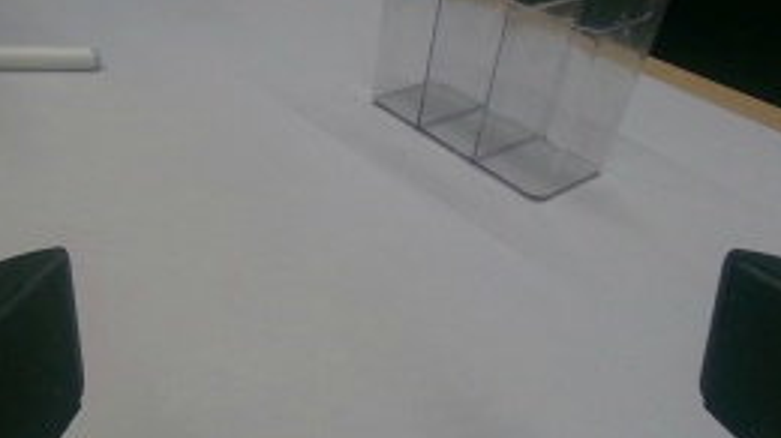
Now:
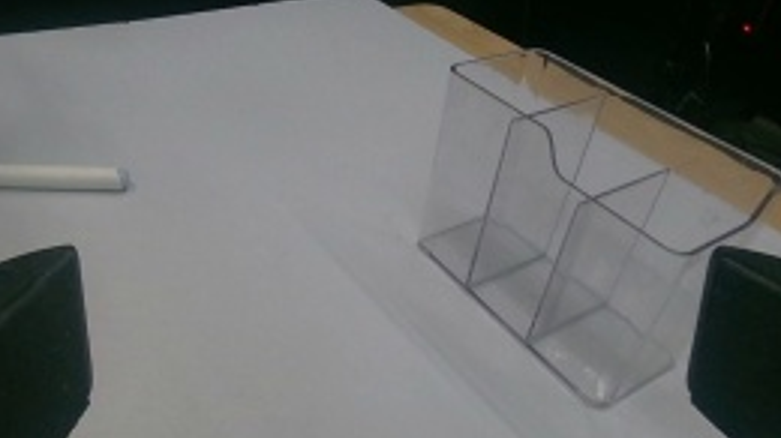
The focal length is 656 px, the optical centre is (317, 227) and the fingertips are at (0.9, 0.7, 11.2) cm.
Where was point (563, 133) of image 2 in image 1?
out of view
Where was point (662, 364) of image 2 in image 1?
[590, 172]
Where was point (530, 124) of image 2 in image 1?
out of view
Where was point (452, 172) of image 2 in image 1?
[398, 27]
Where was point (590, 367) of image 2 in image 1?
[530, 176]
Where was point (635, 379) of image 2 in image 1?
[569, 182]
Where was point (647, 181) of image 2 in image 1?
out of view
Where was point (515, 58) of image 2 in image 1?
out of view
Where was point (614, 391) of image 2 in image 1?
[552, 188]
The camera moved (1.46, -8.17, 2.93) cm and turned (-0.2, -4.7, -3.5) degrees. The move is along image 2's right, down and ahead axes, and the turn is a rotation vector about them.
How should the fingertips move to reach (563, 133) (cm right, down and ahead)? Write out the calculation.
In image 1: out of view, so can't triangulate
Estimated depth: about 29.2 cm
Right of the camera = (x - centre x) * depth / focal length = (563 - 317) * 29.2 / 656 = 10.9 cm
Down from the camera = (y - centre y) * depth / focal length = (133 - 227) * 29.2 / 656 = -4.2 cm
From the fingertips = (right, down, depth) - fingertips = (10.9, -4.2, 29.2) - (0.9, 0.7, 11.2) = (10.0, -4.9, 18.0) cm
Would closing now pinch that exact spot? no
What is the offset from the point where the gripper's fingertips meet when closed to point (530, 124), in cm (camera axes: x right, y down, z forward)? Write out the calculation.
In image 1: out of view, so can't triangulate
Estimated depth: about 25.7 cm
Right of the camera = (x - centre x) * depth / focal length = (530 - 317) * 25.7 / 656 = 8.3 cm
Down from the camera = (y - centre y) * depth / focal length = (124 - 227) * 25.7 / 656 = -4.0 cm
From the fingertips = (right, down, depth) - fingertips = (8.3, -4.0, 25.7) - (0.9, 0.7, 11.2) = (7.4, -4.7, 14.5) cm
Would closing now pinch that exact spot? no
